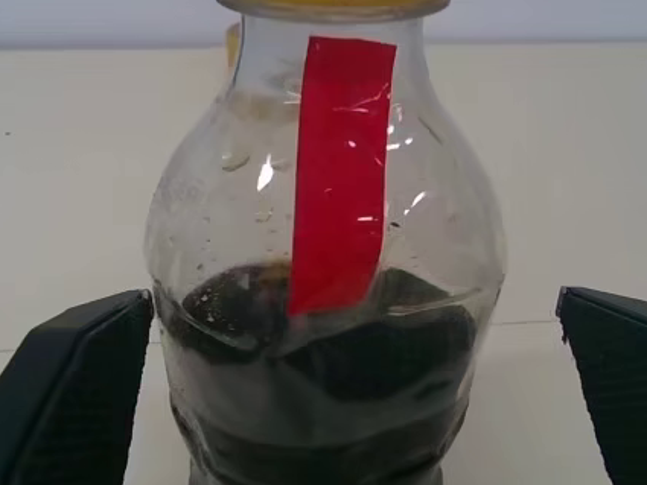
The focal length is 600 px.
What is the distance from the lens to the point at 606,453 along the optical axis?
89 mm

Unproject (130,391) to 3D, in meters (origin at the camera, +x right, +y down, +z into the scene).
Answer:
(-0.028, 0.022, 0.087)

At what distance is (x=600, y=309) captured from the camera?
0.09 metres

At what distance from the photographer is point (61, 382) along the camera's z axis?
6.7 centimetres

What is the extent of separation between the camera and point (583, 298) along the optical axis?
9.7 cm

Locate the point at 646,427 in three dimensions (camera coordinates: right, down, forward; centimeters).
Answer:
(4.1, 2.4, 7.7)

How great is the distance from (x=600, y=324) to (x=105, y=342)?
0.07 metres

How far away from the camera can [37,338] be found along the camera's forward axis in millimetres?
73

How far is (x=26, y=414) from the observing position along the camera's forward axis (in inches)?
2.42

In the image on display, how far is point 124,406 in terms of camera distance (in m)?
0.08

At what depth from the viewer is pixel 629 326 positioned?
0.08m

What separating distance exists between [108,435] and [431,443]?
0.07m
